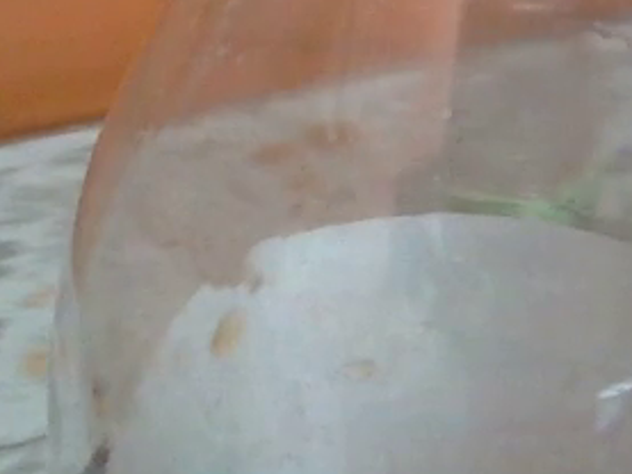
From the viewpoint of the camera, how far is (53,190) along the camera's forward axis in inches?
20.15

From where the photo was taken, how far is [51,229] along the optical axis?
48.4cm

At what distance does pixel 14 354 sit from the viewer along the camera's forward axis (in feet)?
1.356

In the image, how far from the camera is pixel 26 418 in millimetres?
384

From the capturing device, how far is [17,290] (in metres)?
0.448

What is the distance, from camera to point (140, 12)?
0.580m
